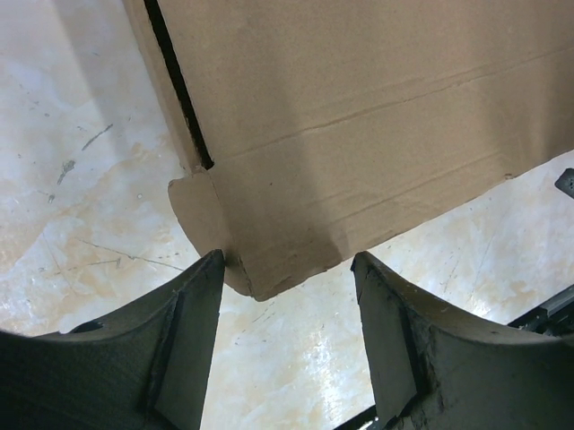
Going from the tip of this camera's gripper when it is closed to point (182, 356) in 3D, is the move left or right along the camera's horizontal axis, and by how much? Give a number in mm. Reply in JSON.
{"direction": "left", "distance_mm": 30}

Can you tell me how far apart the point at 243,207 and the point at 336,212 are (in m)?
0.041

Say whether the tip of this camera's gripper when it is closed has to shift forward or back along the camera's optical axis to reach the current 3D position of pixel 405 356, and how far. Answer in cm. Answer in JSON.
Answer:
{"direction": "back", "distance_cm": 6.5}

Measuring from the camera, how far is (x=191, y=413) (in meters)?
0.100

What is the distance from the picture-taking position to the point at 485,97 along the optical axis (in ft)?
0.590

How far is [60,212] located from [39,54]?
2.97 inches

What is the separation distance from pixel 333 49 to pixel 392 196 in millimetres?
69

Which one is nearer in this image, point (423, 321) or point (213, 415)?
point (423, 321)

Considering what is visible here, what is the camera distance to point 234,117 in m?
0.131

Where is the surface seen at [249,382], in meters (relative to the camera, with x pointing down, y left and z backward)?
(0.122, 0.031, -0.255)

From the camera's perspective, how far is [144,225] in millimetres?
197

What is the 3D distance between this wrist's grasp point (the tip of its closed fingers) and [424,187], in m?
0.074

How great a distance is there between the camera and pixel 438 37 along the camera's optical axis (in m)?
0.165

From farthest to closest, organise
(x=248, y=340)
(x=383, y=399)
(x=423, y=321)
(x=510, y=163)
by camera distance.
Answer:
(x=248, y=340)
(x=510, y=163)
(x=383, y=399)
(x=423, y=321)

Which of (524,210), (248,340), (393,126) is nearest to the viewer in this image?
(393,126)

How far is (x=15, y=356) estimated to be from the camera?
0.135 ft

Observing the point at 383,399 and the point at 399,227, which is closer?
the point at 383,399

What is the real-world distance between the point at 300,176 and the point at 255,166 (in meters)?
0.020

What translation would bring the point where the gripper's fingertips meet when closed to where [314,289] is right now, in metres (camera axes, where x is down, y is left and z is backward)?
(0.036, -0.016, -0.109)

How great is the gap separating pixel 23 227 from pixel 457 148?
221 millimetres

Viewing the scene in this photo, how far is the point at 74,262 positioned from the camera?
0.612ft

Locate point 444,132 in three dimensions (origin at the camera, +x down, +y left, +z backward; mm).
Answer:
(-41, -75, -171)

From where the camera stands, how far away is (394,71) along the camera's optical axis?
0.522 feet

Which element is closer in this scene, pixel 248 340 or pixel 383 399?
pixel 383 399

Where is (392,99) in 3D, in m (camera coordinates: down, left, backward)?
(-0.053, -0.046, -0.160)

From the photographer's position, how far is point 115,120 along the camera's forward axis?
0.179 meters

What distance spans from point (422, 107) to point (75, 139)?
0.561 ft
